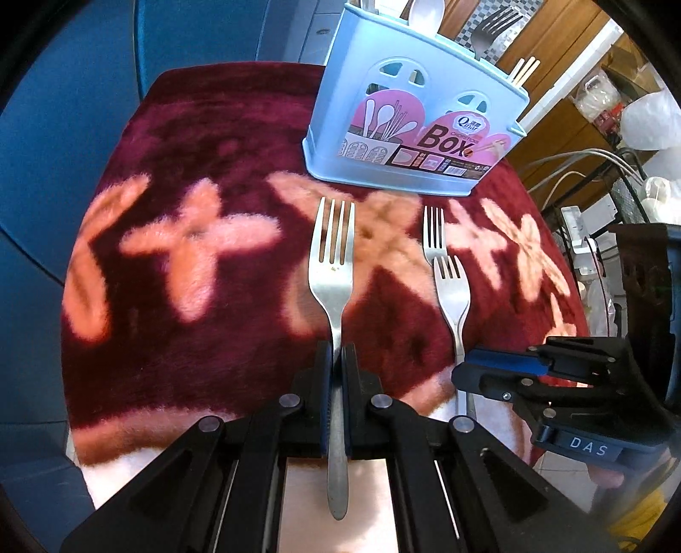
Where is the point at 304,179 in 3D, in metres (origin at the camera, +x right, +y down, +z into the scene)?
(-0.029, -0.083, 0.196)

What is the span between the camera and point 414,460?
54 mm

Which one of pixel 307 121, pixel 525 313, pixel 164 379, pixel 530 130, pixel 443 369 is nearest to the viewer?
pixel 164 379

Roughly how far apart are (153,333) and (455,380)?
0.177 m

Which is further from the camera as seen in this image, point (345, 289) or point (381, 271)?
point (381, 271)

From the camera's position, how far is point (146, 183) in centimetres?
15.0

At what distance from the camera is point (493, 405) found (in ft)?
0.531

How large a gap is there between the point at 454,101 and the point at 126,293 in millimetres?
243

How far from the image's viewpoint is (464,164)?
0.680ft

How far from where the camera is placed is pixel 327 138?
172 millimetres

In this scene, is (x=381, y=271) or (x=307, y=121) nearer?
(x=381, y=271)

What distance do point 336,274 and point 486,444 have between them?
10.3 centimetres

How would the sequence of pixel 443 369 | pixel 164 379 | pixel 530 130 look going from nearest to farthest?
pixel 164 379, pixel 443 369, pixel 530 130

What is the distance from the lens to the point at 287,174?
7.63 inches

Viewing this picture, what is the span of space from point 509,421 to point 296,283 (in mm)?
200

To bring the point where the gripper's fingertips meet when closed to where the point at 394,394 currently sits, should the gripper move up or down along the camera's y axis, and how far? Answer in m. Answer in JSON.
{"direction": "down", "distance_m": 0.031}

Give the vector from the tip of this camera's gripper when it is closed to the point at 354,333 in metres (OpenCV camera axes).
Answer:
(0.009, -0.006, 0.023)

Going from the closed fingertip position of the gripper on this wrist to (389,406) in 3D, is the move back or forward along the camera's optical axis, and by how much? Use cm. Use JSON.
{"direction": "back", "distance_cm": 5.4}

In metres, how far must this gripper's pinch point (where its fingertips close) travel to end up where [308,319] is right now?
0.028

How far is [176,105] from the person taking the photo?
196 millimetres

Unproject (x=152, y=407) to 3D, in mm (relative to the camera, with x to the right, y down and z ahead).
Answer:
(-98, 64, 99)

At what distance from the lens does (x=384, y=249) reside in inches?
7.41

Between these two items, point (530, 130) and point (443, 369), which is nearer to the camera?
point (443, 369)

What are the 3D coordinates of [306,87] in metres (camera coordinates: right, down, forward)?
(-0.043, -0.249, 0.262)

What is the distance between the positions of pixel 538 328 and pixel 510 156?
4.703 feet

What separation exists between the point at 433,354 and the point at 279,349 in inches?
3.92

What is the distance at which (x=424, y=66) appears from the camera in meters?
0.112
